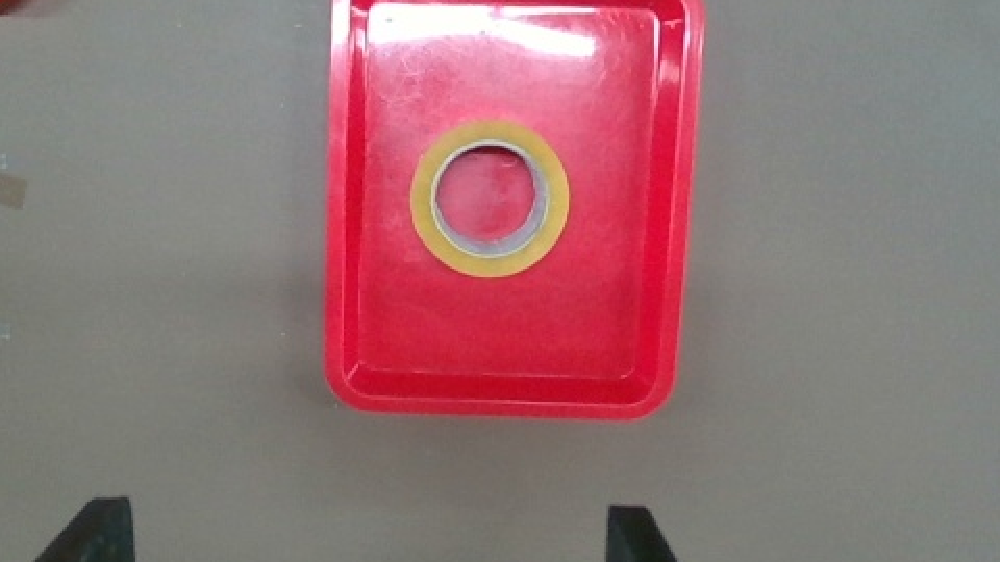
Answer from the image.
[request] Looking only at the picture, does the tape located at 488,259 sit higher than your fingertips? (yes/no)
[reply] Yes
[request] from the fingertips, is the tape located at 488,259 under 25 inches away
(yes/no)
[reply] Yes
